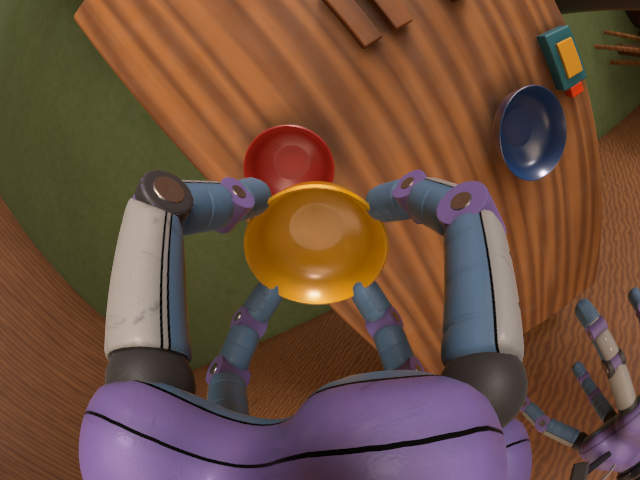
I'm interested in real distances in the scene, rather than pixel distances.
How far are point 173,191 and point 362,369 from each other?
50.54 inches

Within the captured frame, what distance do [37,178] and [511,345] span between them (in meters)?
2.457

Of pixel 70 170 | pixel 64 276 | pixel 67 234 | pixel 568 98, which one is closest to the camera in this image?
pixel 568 98

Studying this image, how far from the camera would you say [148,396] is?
3.6 centimetres

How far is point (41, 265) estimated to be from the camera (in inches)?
57.79

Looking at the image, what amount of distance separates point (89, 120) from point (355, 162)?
1585mm

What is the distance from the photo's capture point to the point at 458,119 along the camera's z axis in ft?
1.088

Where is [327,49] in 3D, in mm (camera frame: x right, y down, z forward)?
(10, -252, 290)

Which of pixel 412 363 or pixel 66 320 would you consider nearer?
pixel 412 363

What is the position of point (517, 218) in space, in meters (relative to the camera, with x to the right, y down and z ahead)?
(0.379, -0.041, 0.414)

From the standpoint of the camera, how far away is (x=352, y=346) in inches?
51.88

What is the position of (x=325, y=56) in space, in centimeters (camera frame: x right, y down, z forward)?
(0.7, -24.3, 29.6)

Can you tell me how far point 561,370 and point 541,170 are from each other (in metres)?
0.765

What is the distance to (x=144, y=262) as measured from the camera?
5.8 centimetres

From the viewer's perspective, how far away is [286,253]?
0.196 meters

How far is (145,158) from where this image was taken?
1140 mm

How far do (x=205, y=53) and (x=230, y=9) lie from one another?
0.073 meters

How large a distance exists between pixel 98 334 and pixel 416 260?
2680 mm

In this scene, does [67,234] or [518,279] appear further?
[67,234]

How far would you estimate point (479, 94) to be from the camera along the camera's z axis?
30.7cm

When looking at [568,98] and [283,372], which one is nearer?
[568,98]

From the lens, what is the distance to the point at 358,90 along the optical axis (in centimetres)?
32.0

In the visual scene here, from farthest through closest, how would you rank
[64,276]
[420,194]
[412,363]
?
[64,276] → [412,363] → [420,194]
